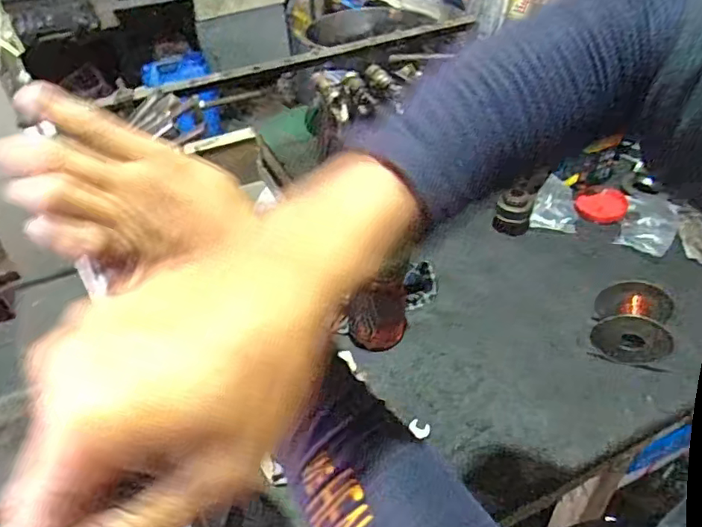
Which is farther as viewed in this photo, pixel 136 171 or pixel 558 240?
pixel 558 240

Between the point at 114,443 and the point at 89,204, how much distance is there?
0.184 m

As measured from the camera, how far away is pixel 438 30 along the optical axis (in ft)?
2.852

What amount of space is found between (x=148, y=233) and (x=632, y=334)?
0.656 metres

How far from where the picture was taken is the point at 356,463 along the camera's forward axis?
0.288 meters

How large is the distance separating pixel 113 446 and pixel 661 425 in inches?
28.97

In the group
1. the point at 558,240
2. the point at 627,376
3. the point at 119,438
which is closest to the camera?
the point at 119,438

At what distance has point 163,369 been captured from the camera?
0.166 meters

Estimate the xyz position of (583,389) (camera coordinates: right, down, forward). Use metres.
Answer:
(0.319, 0.173, 0.766)

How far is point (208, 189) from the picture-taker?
32.7 centimetres

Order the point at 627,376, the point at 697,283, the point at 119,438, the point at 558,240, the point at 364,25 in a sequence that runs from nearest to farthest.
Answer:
the point at 119,438
the point at 627,376
the point at 697,283
the point at 558,240
the point at 364,25

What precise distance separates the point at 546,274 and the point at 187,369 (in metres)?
0.838

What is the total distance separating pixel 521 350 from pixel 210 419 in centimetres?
71.6

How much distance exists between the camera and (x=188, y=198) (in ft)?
1.058

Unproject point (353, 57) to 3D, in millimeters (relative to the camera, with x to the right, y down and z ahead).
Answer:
(4, -306, 830)

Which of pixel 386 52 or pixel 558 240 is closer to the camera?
pixel 386 52

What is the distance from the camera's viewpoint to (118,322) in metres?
0.174

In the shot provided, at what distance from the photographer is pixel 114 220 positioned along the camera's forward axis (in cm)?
31.1

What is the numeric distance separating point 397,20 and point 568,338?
753mm

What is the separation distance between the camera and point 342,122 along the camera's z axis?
82.5 centimetres

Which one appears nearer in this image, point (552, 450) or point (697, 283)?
point (552, 450)

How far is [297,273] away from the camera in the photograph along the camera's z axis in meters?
0.200

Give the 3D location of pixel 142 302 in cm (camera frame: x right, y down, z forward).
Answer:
(-6.9, 1.3, 18.3)
